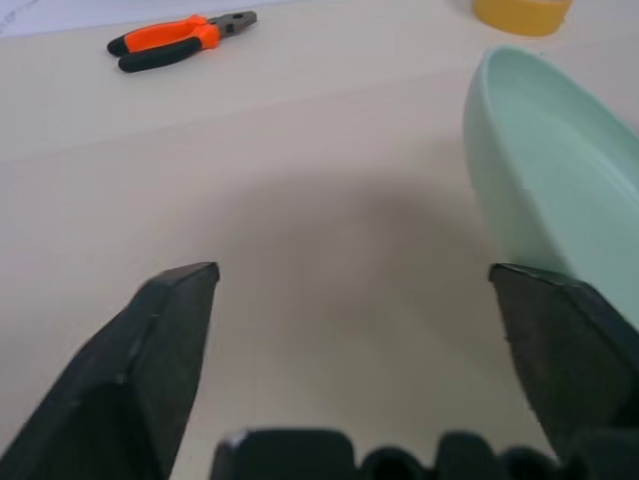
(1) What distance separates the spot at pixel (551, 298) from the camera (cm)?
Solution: Roughly 7.7 centimeters.
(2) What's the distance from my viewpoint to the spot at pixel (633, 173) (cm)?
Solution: Roughly 21.6 centimeters.
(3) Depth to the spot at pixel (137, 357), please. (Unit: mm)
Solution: Roughly 61 millimeters.
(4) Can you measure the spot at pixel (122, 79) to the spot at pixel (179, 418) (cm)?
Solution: Roughly 36.5 centimeters.
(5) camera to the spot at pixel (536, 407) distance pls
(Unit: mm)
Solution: Roughly 80 millimeters.
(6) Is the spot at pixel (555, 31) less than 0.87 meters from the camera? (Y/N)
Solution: Y.
